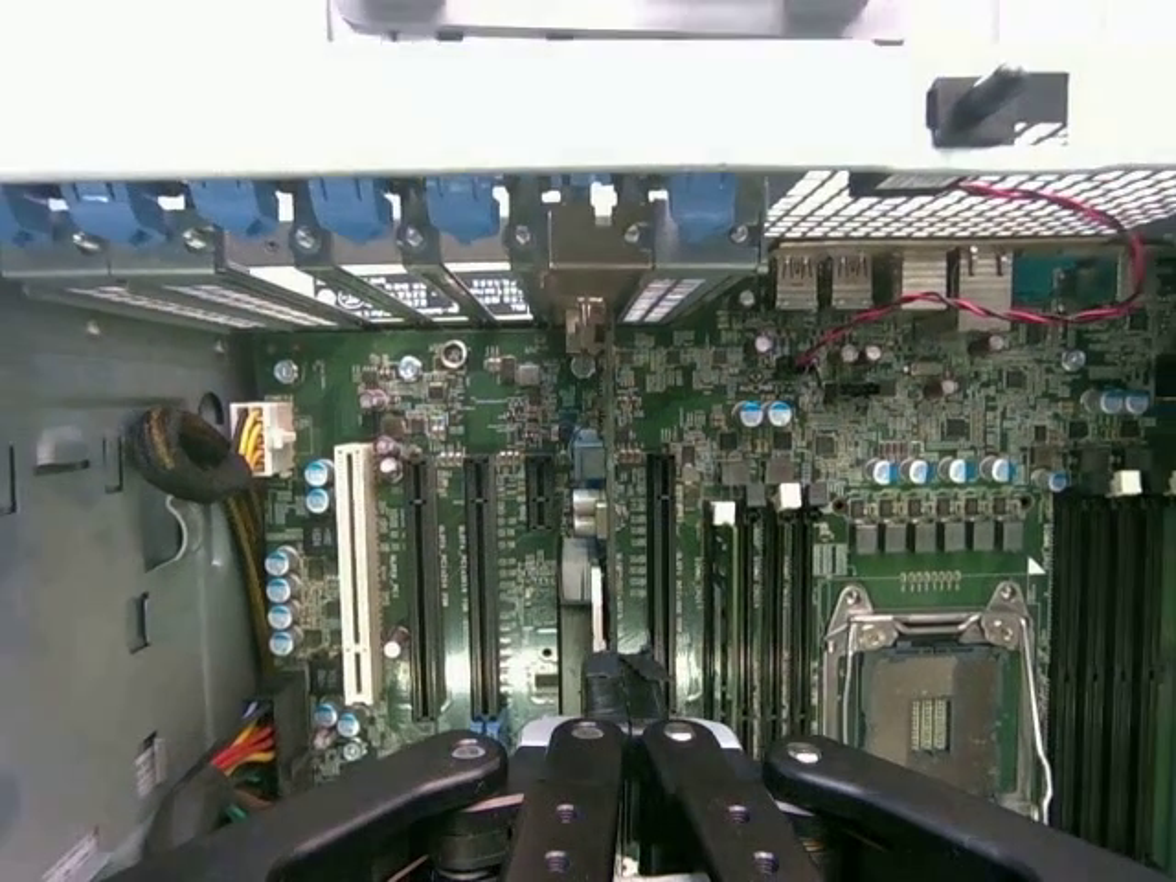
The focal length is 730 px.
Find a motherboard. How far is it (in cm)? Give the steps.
Pixel: (814, 531)
Opposite edges: (266, 501), (1055, 543)
Size in the image = sqrt((1055 - 266)^2 + (543 - 501)^2) = 790 px
Physical size ≈ 27.4 cm
Depth = focal length * physical size / size in the image = 730 * 27.4 / 790 = 25.3 cm
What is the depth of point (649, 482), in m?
0.25
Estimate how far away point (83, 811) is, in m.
0.17
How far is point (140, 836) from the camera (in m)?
0.18
